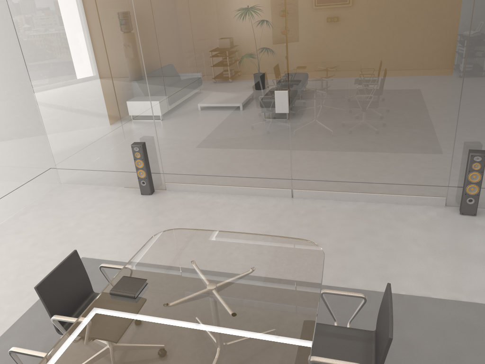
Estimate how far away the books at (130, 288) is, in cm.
267.1
